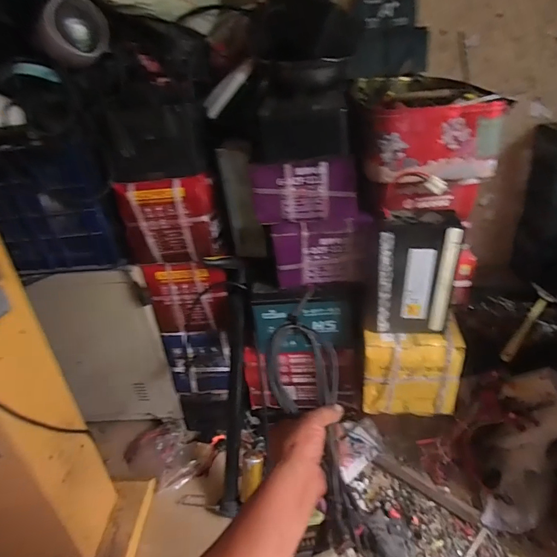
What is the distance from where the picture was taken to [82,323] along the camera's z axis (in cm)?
104.6

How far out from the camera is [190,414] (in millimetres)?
1134

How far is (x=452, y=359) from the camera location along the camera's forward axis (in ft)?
2.498

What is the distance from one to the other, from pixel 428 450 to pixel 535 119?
934 millimetres

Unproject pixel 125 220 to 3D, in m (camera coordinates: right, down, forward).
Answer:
(-0.327, -0.124, 0.834)

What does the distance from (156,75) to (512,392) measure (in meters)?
1.067

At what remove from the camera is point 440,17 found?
94.0 cm

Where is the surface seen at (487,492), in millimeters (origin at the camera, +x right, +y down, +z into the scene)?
(478, 488, 886)

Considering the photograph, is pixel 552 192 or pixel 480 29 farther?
pixel 552 192

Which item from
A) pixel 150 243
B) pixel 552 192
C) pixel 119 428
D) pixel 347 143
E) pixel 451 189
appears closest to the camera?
pixel 347 143

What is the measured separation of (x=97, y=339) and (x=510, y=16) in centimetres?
136.8

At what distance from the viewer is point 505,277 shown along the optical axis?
4.074ft

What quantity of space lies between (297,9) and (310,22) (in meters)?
0.028

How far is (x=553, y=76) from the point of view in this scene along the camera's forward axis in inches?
38.82

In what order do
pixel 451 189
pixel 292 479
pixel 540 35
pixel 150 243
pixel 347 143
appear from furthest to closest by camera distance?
pixel 540 35 → pixel 150 243 → pixel 451 189 → pixel 347 143 → pixel 292 479

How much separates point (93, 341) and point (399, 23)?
1.118 meters

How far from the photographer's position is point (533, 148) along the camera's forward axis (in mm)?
1108

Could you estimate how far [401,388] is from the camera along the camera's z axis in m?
0.849

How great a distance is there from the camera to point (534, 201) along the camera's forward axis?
3.720 feet

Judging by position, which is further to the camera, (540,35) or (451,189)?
(540,35)

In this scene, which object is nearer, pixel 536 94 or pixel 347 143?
pixel 347 143

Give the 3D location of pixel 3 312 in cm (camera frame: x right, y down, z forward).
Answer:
(-41.9, 5.1, 60.8)

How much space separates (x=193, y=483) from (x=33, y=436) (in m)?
0.468
